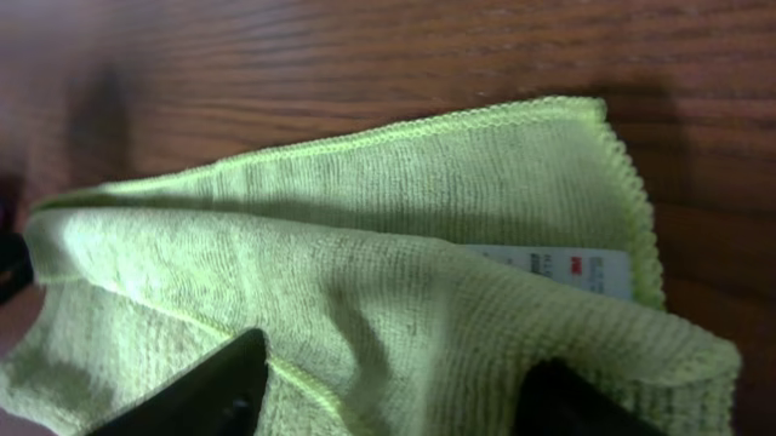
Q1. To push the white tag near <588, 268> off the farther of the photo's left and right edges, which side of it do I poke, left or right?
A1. Right.

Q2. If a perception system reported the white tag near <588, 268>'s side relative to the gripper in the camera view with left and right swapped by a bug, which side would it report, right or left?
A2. Left.

